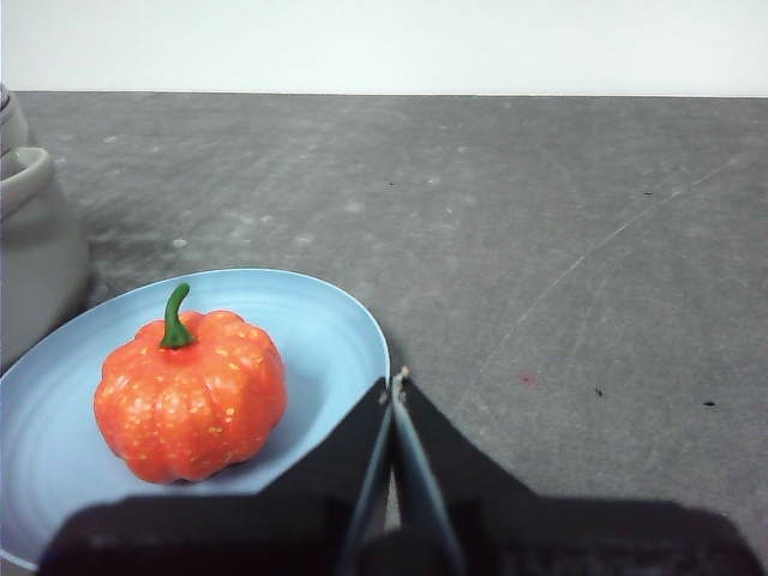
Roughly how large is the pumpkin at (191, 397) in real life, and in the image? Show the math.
Actual size ~ 7.7 cm
Endpoints: (156, 321), (224, 466)
Size in pixels = sqrt((224 - 156)**2 + (466 - 321)**2) = 160 px
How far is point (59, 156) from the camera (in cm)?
61.4
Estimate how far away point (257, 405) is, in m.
0.235
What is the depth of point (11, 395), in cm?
27.8
